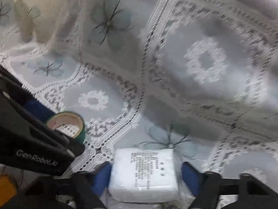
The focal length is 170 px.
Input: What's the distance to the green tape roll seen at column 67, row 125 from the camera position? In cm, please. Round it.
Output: Depth: 15 cm.
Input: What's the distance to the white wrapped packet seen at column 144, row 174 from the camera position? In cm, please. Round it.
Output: Depth: 12 cm.
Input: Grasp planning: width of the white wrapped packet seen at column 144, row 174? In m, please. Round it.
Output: My estimate is 0.05 m.
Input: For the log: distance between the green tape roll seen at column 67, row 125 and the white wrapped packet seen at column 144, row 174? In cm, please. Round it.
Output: About 9 cm, straight-line.
